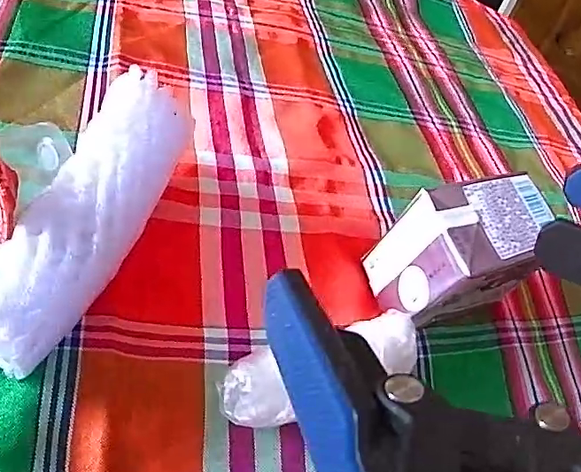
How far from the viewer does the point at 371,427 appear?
8.3 cm

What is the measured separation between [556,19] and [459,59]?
1084 millimetres

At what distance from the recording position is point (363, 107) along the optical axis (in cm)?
30.4

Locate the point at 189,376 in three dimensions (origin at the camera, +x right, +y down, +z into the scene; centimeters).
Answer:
(-3.1, 4.6, 17.3)

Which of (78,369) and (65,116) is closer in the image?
(78,369)

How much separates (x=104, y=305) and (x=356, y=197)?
0.423ft

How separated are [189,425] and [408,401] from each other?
0.319 ft

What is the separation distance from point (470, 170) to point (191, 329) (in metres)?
0.197

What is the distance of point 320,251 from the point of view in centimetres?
22.5

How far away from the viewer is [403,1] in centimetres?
41.6

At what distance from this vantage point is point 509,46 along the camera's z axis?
447mm

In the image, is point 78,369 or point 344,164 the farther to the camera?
point 344,164

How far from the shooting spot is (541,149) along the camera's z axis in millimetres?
358

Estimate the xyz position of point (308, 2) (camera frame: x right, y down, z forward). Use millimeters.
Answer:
(19, -159, 357)

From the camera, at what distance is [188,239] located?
7.98 inches

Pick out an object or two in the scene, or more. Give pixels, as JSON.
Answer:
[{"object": "clear plastic cup", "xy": [40, 149]}]

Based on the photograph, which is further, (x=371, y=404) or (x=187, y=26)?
(x=187, y=26)

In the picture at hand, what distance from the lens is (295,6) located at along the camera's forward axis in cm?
34.4
